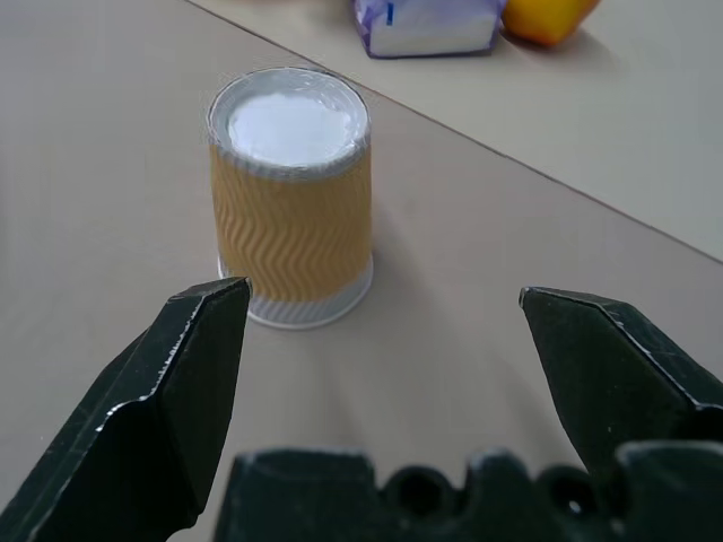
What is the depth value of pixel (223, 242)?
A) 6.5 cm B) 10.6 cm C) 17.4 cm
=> C)
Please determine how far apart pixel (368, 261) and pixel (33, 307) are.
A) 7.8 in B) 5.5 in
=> B)
